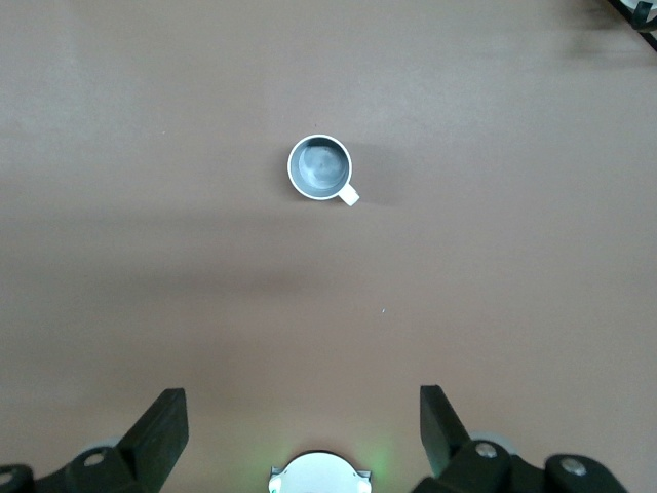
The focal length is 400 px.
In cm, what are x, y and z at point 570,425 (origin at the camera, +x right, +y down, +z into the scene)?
(42.4, 31.5, 69.8)

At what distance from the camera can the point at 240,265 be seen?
0.648 metres

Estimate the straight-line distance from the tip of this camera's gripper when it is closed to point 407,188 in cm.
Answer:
48.7

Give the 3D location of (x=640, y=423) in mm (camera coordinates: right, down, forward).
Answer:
(542, 308, 692)

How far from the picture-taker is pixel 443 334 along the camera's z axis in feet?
2.179

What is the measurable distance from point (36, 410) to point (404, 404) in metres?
0.679

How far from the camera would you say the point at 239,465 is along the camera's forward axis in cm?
74.4

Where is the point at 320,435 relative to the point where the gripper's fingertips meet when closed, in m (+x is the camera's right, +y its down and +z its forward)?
(-0.008, 0.283, 0.558)

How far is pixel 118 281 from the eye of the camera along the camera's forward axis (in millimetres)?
662

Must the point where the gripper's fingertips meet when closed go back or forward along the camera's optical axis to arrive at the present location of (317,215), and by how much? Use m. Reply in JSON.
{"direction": "forward", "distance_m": 0.460}

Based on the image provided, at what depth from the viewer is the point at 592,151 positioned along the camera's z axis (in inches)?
23.03

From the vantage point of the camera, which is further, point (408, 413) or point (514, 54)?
point (408, 413)

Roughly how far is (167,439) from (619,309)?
0.734 meters

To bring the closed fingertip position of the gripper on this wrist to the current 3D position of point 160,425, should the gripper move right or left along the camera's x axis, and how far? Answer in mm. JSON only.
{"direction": "left", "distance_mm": 44}

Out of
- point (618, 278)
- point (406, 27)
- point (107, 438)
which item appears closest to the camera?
point (406, 27)

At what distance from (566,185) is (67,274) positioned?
815 mm

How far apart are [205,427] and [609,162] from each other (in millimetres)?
804

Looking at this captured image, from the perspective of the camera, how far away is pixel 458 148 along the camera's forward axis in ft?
1.939

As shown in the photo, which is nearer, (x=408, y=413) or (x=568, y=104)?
(x=568, y=104)

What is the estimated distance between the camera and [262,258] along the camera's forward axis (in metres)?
0.644

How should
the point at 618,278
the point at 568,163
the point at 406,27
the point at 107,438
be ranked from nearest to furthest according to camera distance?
1. the point at 406,27
2. the point at 568,163
3. the point at 618,278
4. the point at 107,438

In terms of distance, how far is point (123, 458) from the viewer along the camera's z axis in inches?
4.34

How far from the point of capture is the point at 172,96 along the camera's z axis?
0.587m

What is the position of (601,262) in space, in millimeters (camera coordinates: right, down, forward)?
(429, 23, 625)

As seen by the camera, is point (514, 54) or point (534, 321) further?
point (534, 321)

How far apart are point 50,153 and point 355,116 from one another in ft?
1.564

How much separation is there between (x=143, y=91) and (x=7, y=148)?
239mm
